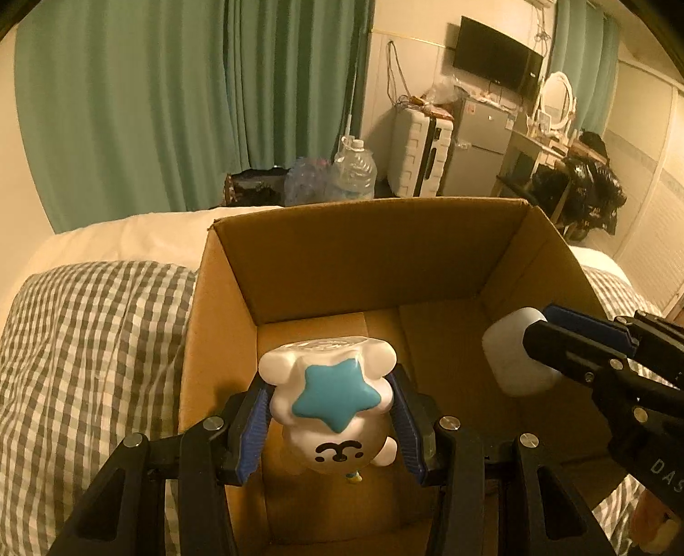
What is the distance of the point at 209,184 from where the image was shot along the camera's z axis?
1.421m

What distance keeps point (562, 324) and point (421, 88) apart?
2027mm

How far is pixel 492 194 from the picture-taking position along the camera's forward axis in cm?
141.3

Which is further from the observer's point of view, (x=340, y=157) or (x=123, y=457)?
(x=340, y=157)

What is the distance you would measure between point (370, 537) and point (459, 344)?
16.4cm

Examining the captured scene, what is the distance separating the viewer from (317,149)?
1.935 meters

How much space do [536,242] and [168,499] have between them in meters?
0.320

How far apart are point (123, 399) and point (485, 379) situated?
0.971 ft

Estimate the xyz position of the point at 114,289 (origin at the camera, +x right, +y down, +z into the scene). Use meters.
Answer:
(-0.246, 0.007, 0.231)

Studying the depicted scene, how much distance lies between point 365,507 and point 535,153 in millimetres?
2142

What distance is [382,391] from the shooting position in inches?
3.61

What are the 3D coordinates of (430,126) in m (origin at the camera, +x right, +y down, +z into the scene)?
(0.505, -0.872, 1.382)

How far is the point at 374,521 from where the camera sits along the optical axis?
12.7 centimetres

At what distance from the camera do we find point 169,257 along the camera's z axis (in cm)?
35.6

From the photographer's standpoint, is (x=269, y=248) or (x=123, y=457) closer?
(x=123, y=457)

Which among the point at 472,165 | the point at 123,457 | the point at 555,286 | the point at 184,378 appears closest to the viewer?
the point at 123,457

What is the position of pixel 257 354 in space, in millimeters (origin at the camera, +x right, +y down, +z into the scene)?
(-66, 60, 207)

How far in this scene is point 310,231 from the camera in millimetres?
158

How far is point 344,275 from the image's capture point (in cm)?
19.3

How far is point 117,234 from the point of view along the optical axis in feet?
1.298

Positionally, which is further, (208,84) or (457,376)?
(208,84)

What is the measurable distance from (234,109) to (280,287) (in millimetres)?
1932

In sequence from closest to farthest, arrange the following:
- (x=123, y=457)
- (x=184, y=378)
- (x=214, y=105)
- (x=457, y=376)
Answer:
1. (x=123, y=457)
2. (x=184, y=378)
3. (x=457, y=376)
4. (x=214, y=105)
